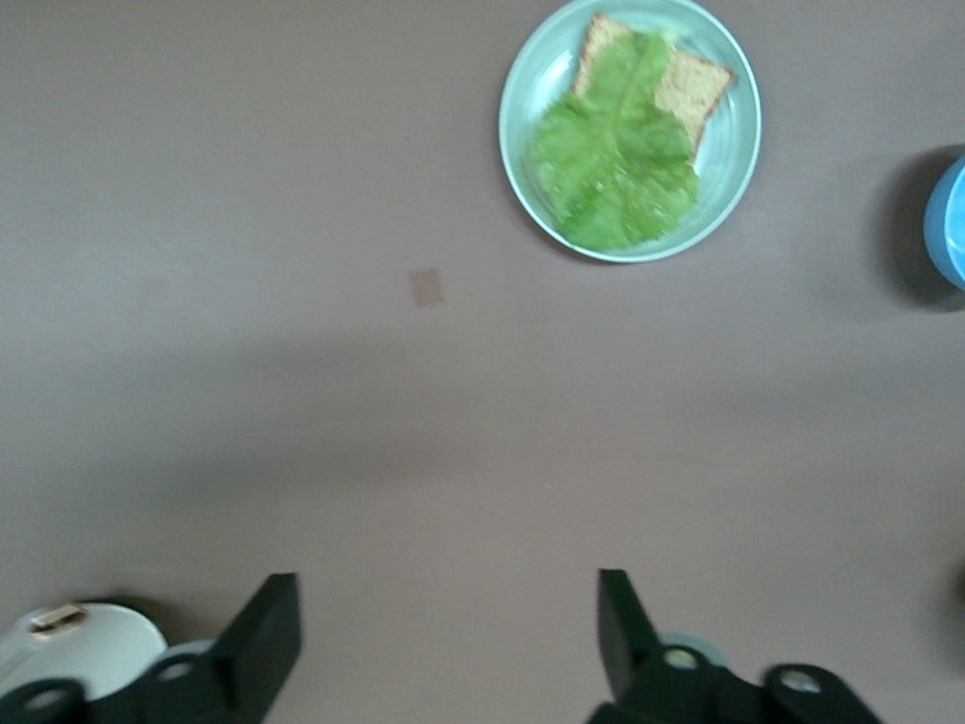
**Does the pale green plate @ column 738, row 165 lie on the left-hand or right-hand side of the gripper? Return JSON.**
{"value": "right"}

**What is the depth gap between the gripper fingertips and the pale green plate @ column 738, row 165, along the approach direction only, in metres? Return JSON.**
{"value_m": 0.311}

